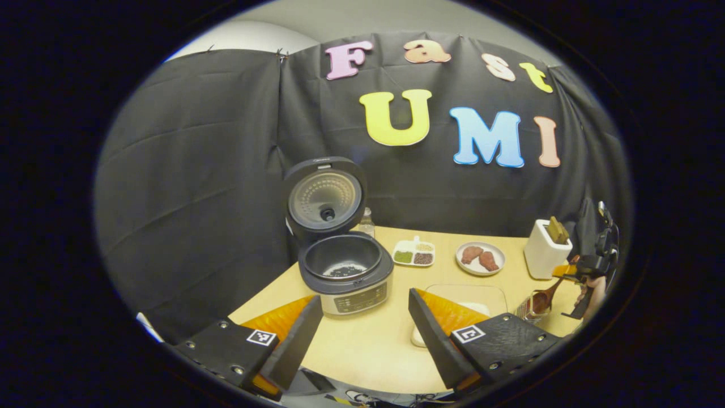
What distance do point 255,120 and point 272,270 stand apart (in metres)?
1.025

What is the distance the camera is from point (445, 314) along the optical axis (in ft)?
0.302

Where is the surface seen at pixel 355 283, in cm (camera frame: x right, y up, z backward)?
(-1.7, -18.7, -37.0)

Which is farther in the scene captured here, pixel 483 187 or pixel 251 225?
pixel 251 225

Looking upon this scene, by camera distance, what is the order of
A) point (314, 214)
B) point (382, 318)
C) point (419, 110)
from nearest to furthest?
point (382, 318)
point (314, 214)
point (419, 110)

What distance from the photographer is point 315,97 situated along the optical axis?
2.630 feet

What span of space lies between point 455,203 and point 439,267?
396 millimetres

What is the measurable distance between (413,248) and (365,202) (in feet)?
1.027

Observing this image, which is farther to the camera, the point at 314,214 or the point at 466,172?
the point at 466,172

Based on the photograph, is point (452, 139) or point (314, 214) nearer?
point (314, 214)

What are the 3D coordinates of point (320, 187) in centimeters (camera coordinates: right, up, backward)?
(-11.5, 6.5, -47.3)

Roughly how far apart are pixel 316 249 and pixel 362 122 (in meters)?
0.693

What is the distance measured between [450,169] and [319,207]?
622 millimetres

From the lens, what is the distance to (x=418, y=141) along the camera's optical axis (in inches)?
29.48

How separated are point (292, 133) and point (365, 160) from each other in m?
0.476

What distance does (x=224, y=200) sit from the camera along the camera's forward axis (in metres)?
0.716

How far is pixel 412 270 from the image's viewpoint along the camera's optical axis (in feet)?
1.910

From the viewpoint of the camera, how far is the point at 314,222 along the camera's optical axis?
1.741 ft

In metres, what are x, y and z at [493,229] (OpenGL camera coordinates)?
(0.689, -0.121, -0.776)

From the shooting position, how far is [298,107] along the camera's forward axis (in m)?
0.832

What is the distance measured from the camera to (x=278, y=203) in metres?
0.999

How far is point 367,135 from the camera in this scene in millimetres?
815

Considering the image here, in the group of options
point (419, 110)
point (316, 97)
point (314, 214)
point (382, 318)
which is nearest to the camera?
point (382, 318)
